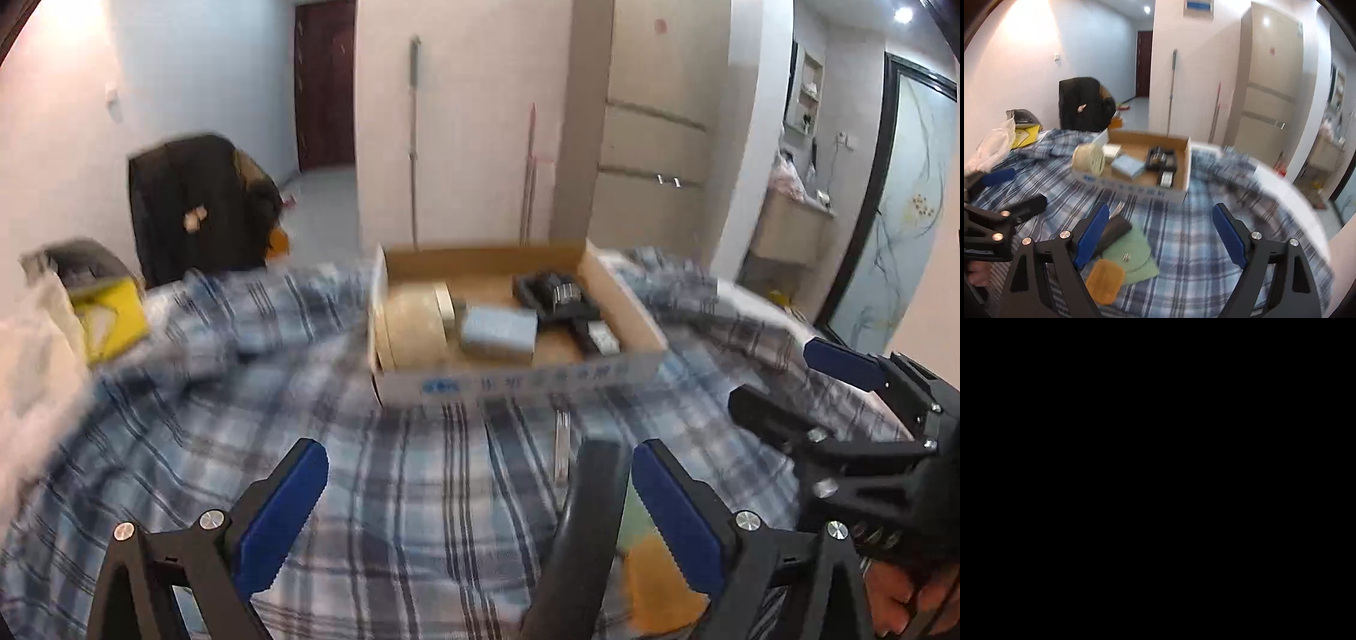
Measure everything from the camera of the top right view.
Q: Need depth of the blue plaid cloth at pixel [1179, 234] from the camera. Measure in inches. Leave out the unit.
A: 8.7
Q: Can you tell me whether the white block at pixel [1111, 150] or the surface at [1143, 286] is closer to the camera?
A: surface at [1143, 286]
Q: Judging by depth only, is the black tray at pixel [1161, 159] nearer to the viewer than the thin metal utensil at pixel [1117, 209]?
A: no
Q: If I'm looking through this camera, how far away is the green sheet at pixel [1133, 254] in inches? Leave out the unit.
A: 7.2
Q: Tell me which of the surface at [1060, 215] and the surface at [1089, 97] is more distant from the lens.
A: surface at [1089, 97]
Q: i need the depth for the surface at [1136, 91]
Measure in inches. Leave out the unit.
A: 164.2
